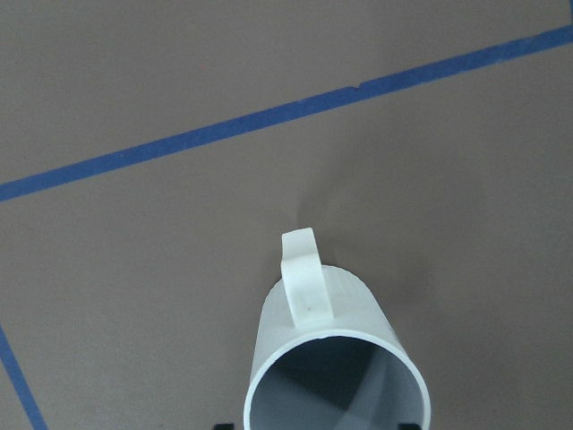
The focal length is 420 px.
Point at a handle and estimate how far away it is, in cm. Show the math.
Pixel: (301, 268)
Endpoints: (283, 281), (322, 272)
Apparent size = √((322 - 283)² + (281 - 272)²) = 40 px
Physical size ≈ 1.8 cm
Distance from the camera = focal length × physical size / apparent size = 420 × 1.8 / 40 = 18.9 cm
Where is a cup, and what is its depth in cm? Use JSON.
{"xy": [333, 369], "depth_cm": 26.5}
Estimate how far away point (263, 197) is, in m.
0.26
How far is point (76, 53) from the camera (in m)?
0.24
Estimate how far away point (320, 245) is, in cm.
26.6
